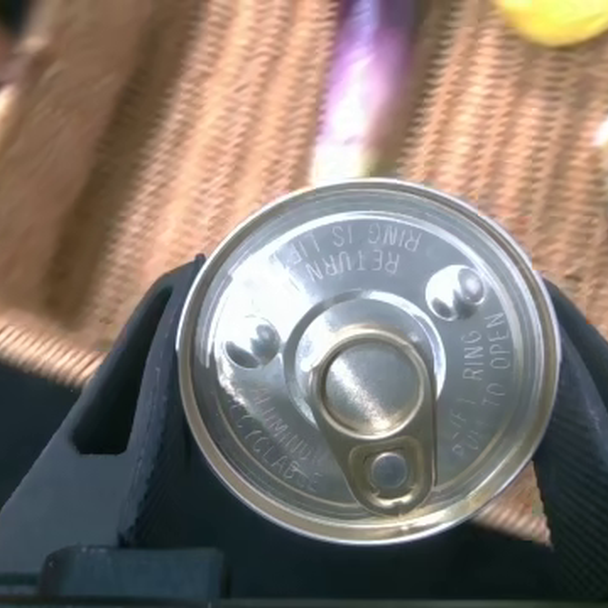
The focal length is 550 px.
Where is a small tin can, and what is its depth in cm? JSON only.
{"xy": [370, 335], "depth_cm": 9.3}
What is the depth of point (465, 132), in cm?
25.3
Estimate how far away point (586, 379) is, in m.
0.098
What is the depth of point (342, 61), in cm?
21.7
